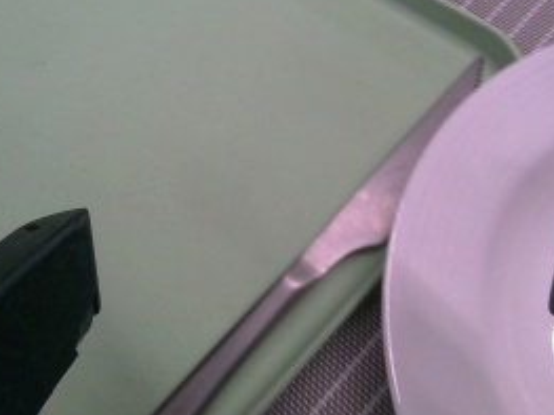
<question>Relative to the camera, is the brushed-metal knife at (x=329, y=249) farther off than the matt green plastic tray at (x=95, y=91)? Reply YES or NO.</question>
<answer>NO</answer>
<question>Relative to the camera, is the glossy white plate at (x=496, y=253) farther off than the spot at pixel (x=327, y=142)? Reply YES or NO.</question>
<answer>NO</answer>
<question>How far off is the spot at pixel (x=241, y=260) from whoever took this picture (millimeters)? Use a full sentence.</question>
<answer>The spot at pixel (x=241, y=260) appears at a camera distance of 179 millimeters.</answer>
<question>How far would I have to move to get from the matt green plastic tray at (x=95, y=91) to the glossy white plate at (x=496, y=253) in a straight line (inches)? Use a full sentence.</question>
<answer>Taking depth into account, the matt green plastic tray at (x=95, y=91) and the glossy white plate at (x=496, y=253) are 7.3 inches apart.</answer>
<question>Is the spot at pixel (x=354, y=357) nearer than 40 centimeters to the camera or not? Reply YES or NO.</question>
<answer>YES</answer>
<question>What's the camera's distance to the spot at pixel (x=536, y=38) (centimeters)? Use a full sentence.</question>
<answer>The spot at pixel (x=536, y=38) has a depth from the camera of 20.1 centimeters.</answer>
